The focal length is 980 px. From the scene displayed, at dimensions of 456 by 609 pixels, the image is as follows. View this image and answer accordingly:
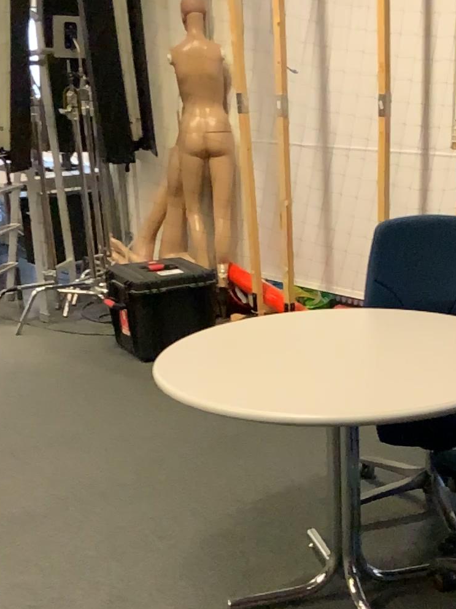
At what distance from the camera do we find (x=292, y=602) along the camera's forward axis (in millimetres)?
2691

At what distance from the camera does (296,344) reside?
2.66m

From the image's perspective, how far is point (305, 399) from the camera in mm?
2196

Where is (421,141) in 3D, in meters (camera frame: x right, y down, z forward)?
(0.90, -0.76, 4.62)

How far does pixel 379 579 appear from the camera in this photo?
2.84 meters

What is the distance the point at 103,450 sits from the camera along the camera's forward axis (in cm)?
386

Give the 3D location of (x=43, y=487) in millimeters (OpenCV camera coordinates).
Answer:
(-667, 661, 3554)

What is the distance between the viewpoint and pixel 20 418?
167 inches

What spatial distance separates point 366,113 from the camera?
4.93 meters

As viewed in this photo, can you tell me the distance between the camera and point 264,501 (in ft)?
11.0

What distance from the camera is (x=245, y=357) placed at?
8.30 ft

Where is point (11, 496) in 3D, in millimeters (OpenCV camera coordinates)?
(-768, 681, 3489)
